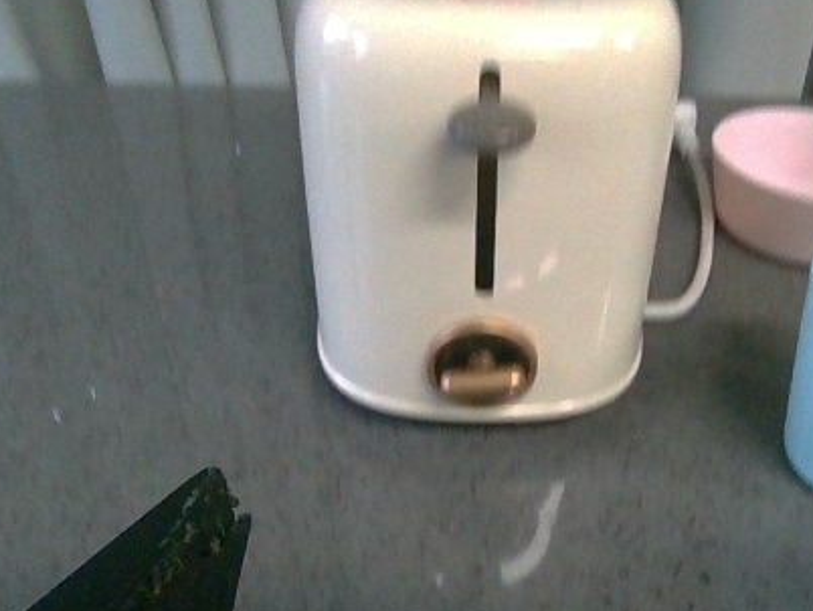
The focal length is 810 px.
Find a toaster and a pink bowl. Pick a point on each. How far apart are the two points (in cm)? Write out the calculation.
Toaster: pixel (488, 100), depth ≈ 22.5 cm
Pink bowl: pixel (801, 175), depth ≈ 48.3 cm
Gap in the image plane ≈ 19.1 cm
Depth gap = 48.3 - 22.5 = 25.8 cm
Total distance = √(gap in the image plane² + depth gap²) = √(19.1² + 25.8²) = 32.1 cm
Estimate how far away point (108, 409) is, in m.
0.32
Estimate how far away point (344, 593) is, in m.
0.26
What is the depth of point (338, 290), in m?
0.28
